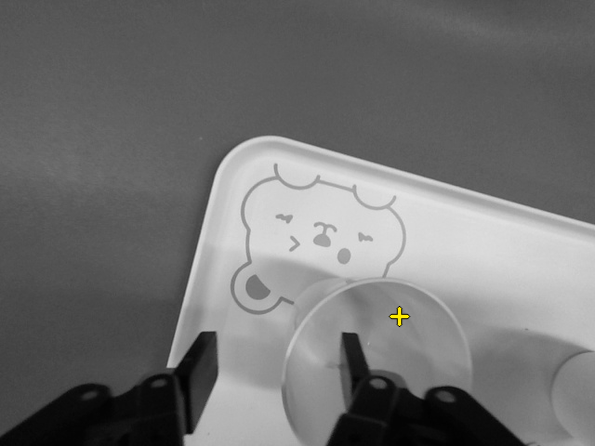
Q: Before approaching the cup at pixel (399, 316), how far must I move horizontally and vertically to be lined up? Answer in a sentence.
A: Slide 67 mm right and 7 mm up.
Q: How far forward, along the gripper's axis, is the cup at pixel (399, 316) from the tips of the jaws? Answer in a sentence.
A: It's 44 mm.
